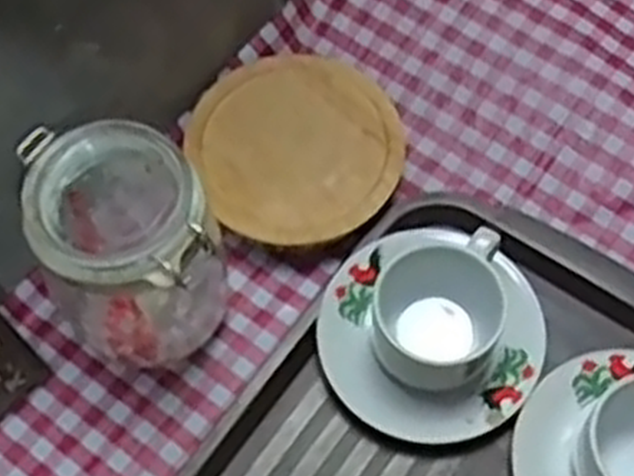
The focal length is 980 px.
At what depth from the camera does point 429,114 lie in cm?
72.9

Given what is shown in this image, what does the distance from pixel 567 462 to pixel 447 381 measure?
89mm

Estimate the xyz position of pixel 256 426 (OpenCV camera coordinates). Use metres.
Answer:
(-0.038, 0.120, 0.629)

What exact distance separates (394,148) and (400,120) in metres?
0.04

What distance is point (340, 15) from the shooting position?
755 mm

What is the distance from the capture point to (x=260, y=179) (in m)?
0.68

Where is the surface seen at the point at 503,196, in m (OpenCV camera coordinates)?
(0.134, -0.030, 0.704)

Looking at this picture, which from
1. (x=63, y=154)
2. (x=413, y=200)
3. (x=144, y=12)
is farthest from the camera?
(x=413, y=200)

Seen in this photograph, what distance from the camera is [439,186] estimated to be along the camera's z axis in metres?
0.71

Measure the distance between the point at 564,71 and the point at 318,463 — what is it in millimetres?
331

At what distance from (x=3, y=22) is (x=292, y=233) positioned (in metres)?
0.23

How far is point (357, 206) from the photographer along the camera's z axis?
2.192 feet

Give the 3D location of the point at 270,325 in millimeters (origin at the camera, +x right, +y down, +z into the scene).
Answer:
(-31, 60, 670)

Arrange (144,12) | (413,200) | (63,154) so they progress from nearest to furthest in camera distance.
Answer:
(63,154) < (144,12) < (413,200)

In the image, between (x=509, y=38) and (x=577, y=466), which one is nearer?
(x=577, y=466)

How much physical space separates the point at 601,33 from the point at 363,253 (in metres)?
0.25

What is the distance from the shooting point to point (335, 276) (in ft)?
2.18

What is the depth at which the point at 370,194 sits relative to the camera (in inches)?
26.45

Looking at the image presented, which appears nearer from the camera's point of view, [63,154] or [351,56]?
[63,154]

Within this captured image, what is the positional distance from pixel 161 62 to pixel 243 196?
0.10 metres

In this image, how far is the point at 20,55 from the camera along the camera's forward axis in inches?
21.23

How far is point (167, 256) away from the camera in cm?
53.1

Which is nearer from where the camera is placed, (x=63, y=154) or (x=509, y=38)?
(x=63, y=154)
